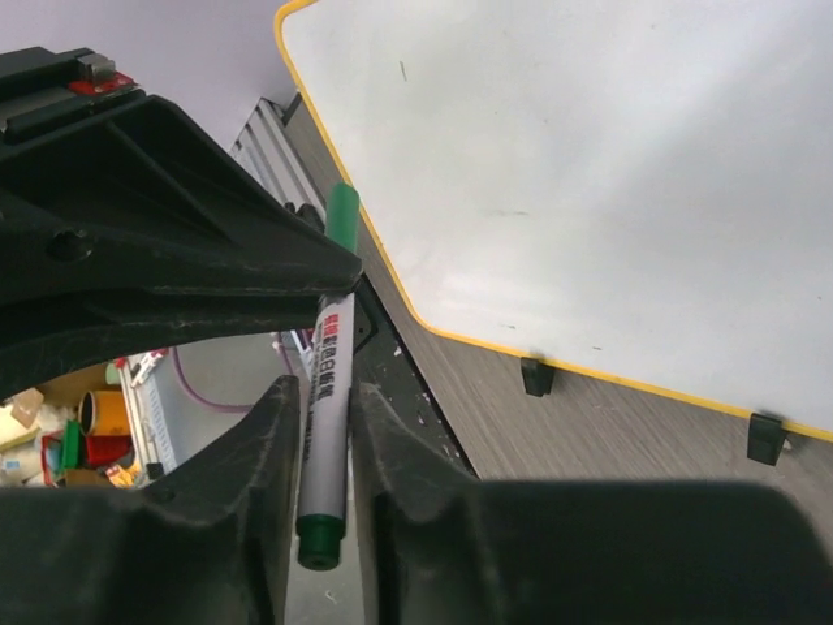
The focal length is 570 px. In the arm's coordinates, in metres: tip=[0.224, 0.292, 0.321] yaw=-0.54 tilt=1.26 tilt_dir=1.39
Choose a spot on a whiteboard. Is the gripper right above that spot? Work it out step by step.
Whiteboard: pixel (616, 159)
Where the gripper would land: (686, 420)
Error right in the picture ≈ 0.027 m (measured in the arm's xy plane; from this camera angle, the point appears left of the landing spot)
Error up in the picture ≈ 0.114 m
Picture right, in the arm's axes = (cos(yaw), sin(yaw)) = (cos(-0.54), sin(-0.54)) = (0.858, -0.514)
Picture up, in the arm's axes = (-sin(yaw), cos(yaw)) = (0.514, 0.858)
Move = error right × picture right + error up × picture up = 0.027 × (0.858, -0.514) + 0.114 × (0.514, 0.858) = (0.082, 0.084) m
Goal = tip + move = (0.224, 0.292) + (0.082, 0.084) = (0.306, 0.376) m
Length of the move = √(0.082² + 0.084²) = 0.117 m
Lined up (within 0.02 m)? 0.117 ≥ 0.02, so no
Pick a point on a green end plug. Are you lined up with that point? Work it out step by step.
Green end plug: pixel (320, 530)
Where the gripper would land: (686, 420)
Error right in the picture ≈ 0.024 m (measured in the arm's xy plane; from this camera angle, the point appears left of the landing spot)
Error up in the picture ≈ -0.031 m
Picture right, in the arm's axes = (cos(yaw), sin(yaw)) = (cos(-0.54), sin(-0.54)) = (0.858, -0.514)
Picture up, in the arm's axes = (-sin(yaw), cos(yaw)) = (0.514, 0.858)
Move = error right × picture right + error up × picture up = 0.024 × (0.858, -0.514) + (-0.031) × (0.514, 0.858) = (0.005, -0.039) m
Goal = tip + move = (0.224, 0.292) + (0.005, -0.039) = (0.229, 0.253) m
Length of the move = √(0.005² + (-0.039)²) = 0.039 m
Lined up (within 0.02 m)? 0.039 ≥ 0.02, so no
